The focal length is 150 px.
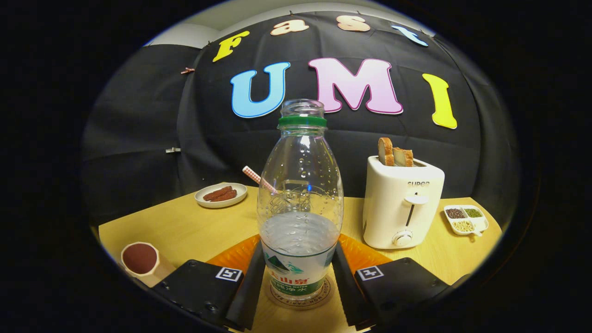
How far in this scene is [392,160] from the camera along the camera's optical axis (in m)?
0.227

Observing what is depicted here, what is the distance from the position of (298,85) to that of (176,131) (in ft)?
2.739

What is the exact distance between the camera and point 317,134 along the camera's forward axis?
0.093 metres

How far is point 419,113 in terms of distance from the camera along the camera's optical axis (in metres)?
0.380

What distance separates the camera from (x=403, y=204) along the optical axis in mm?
170

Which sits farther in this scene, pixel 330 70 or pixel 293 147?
pixel 330 70

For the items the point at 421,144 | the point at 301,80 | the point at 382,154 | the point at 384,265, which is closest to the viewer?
the point at 384,265

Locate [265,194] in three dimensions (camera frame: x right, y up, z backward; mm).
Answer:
(-22, -16, -92)

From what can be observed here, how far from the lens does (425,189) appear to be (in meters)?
0.154

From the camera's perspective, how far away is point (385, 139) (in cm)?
24.5

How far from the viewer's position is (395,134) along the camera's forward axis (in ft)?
1.420

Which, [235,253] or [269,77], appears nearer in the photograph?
[235,253]

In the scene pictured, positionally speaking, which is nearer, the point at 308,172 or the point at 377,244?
the point at 308,172

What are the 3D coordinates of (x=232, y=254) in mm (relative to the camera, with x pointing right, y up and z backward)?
(-52, -72, -92)

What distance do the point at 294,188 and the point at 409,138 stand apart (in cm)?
52.6

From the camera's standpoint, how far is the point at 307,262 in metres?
0.086

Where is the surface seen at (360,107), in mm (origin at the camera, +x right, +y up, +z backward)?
(207, 255, -451)

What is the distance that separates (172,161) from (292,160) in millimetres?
1030

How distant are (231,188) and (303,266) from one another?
0.512 m

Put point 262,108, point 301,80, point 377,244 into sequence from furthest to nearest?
point 262,108
point 301,80
point 377,244

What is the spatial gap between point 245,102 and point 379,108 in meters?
0.567

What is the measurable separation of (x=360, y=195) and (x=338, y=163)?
6.35 inches

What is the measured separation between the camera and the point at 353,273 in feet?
0.226
